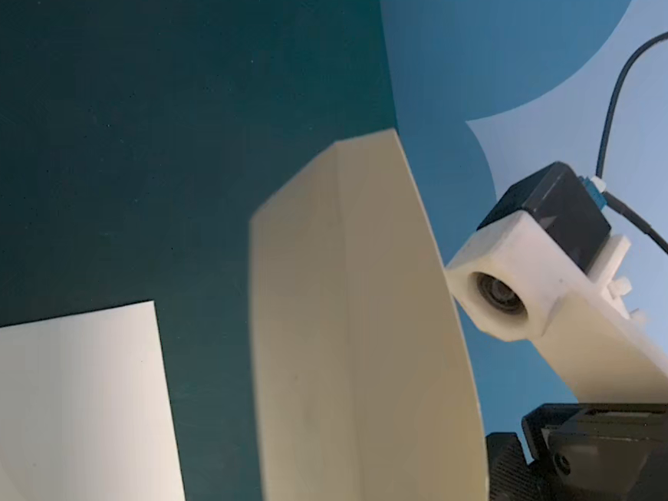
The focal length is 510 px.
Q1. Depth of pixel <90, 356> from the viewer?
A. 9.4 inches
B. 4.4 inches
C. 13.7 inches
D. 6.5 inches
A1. A

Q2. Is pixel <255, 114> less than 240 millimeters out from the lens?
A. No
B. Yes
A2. A

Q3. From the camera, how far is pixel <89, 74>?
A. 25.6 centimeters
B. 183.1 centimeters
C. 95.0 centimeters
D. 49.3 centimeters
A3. A

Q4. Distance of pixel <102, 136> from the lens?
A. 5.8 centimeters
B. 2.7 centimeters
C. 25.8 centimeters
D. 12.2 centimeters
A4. C

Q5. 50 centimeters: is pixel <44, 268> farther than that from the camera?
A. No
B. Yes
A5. A

